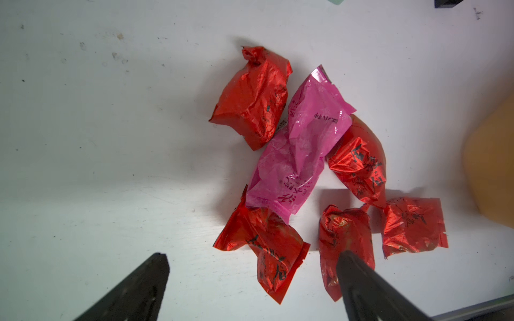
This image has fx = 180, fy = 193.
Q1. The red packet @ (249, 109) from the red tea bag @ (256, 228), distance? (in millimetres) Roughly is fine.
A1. Roughly 89 mm.

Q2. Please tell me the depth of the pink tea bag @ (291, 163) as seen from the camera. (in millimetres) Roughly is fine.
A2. Roughly 150 mm.

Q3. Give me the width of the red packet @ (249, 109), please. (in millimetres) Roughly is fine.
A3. Roughly 53 mm.

